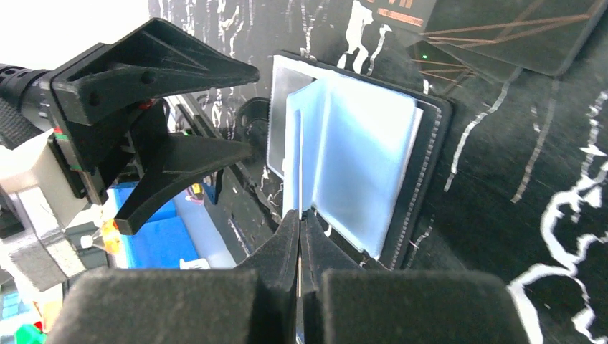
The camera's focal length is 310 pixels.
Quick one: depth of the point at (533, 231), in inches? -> Estimated at 4.8 inches.
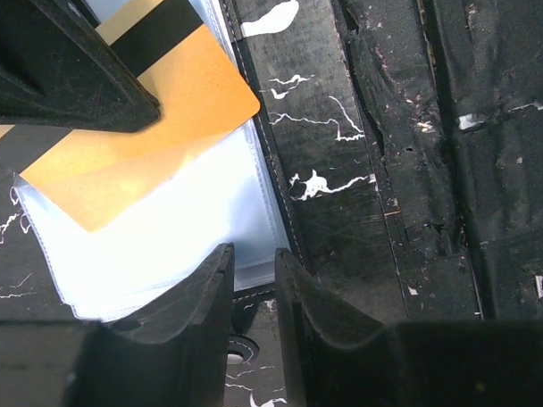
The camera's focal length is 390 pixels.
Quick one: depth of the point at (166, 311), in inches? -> Estimated at 3.2 inches.
